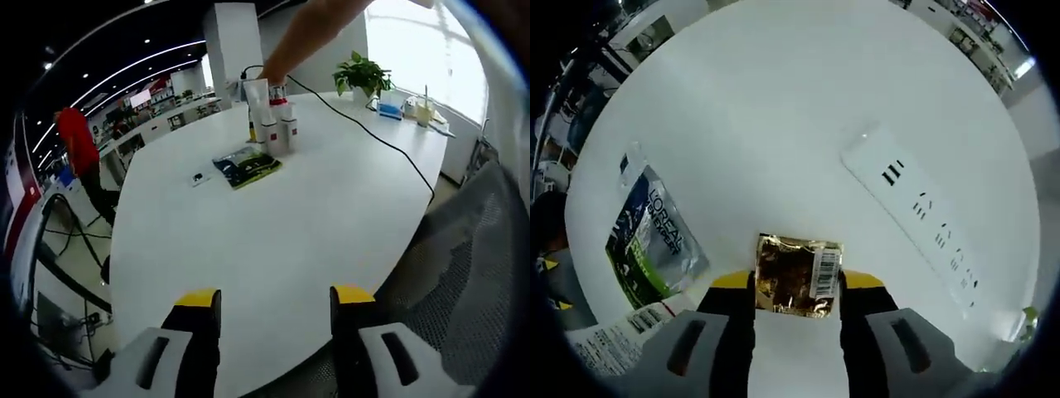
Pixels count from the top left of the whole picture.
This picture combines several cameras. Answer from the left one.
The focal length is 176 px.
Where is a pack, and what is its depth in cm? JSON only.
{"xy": [247, 166], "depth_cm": 36.6}
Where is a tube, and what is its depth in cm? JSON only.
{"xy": [257, 101], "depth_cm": 32.5}
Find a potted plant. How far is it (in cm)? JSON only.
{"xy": [362, 76], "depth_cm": 71.6}
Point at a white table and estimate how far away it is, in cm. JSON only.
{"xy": [273, 223], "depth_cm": 24.7}
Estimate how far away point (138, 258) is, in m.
0.21
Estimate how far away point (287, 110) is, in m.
0.34
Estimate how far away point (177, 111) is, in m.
1.99
